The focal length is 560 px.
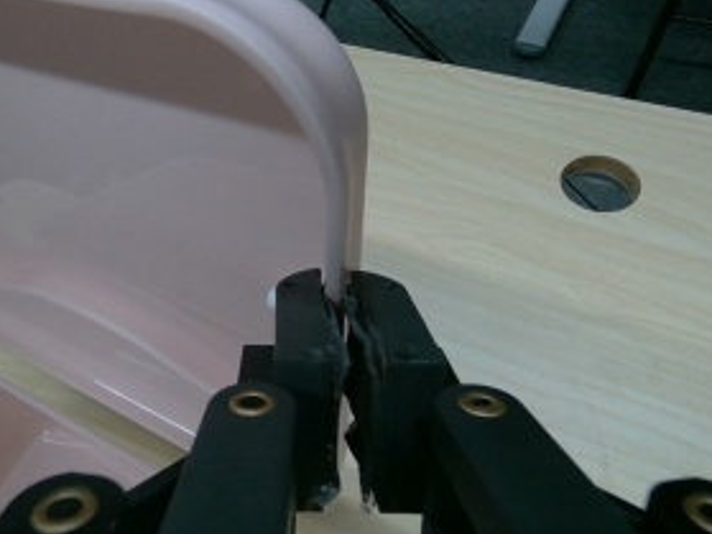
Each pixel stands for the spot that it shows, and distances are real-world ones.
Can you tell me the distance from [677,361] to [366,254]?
0.620ft

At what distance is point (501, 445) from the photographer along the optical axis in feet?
0.213

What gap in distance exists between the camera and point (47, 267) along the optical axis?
210mm

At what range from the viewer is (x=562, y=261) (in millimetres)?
367

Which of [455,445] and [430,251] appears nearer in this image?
[455,445]

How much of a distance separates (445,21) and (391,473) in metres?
1.525

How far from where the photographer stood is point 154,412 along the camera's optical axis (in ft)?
0.689

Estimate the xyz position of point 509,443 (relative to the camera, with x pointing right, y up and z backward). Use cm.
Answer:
(1.7, -2.0, -6.5)

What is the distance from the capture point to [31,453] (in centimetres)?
31.8

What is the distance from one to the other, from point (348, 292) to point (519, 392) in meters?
0.252

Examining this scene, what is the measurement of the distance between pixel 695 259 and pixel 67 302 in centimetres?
35.3

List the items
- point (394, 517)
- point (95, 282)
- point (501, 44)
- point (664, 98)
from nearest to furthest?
point (95, 282), point (394, 517), point (664, 98), point (501, 44)

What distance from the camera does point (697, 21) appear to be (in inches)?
52.98

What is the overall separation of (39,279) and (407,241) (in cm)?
23.7

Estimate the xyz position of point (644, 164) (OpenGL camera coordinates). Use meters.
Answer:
(0.193, 0.069, -0.401)

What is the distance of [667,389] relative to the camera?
12.63 inches

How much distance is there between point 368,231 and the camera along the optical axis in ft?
1.285

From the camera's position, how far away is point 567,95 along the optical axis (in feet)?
1.450

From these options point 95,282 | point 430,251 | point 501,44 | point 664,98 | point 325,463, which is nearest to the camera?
point 325,463

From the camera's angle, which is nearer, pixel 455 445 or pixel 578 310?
pixel 455 445

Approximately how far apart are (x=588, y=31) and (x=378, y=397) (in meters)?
1.512

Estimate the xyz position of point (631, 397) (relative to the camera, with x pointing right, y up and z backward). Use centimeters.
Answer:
(14.9, -7.1, -32.0)

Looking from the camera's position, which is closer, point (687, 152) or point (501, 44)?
point (687, 152)
